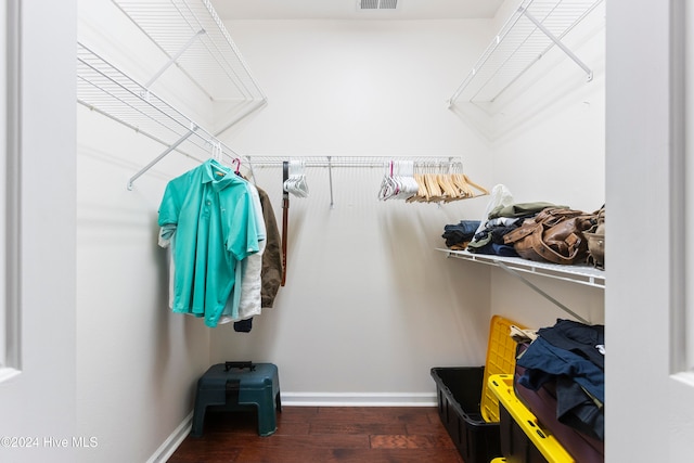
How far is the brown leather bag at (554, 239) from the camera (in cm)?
99.0
